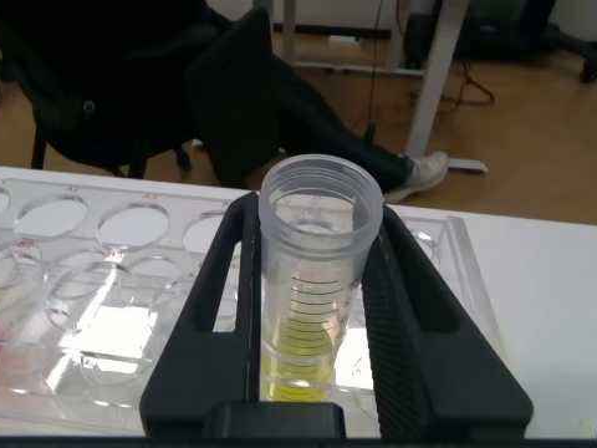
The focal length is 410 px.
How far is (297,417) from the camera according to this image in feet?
0.255

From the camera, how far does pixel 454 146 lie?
177.7 centimetres

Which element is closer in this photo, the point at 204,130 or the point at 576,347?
the point at 576,347

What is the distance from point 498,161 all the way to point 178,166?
1298 millimetres

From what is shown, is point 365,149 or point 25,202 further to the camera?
point 365,149

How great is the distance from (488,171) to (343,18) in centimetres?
175.9

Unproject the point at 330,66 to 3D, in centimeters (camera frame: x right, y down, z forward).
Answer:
(18.4, -92.3, 238.9)

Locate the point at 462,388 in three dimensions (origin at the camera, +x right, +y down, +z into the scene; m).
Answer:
(0.030, 0.031, 0.076)

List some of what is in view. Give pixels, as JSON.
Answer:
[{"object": "tube", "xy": [319, 299]}]

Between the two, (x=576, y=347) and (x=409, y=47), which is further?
(x=409, y=47)

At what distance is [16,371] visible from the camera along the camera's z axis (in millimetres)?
182

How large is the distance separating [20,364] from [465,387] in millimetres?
196

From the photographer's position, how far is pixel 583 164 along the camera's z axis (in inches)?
67.29

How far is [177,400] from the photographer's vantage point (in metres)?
0.073

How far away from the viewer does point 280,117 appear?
1.045m

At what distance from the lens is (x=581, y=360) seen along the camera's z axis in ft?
0.677

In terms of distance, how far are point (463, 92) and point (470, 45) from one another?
537 mm

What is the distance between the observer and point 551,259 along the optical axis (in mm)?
259
